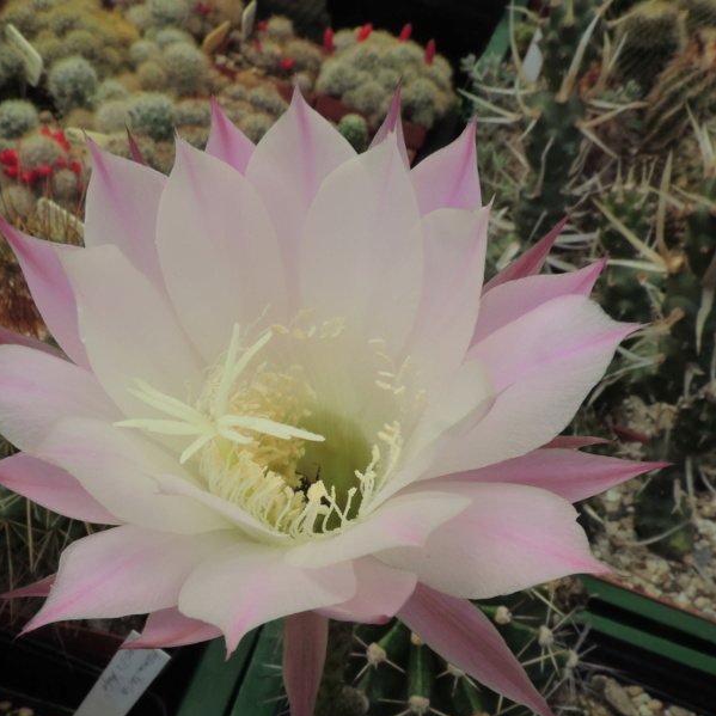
Can you tell how far the pale pink petal at (557, 472) is from the camera?
A. 0.172 m B. 0.339 m C. 0.044 m D. 0.087 m
A
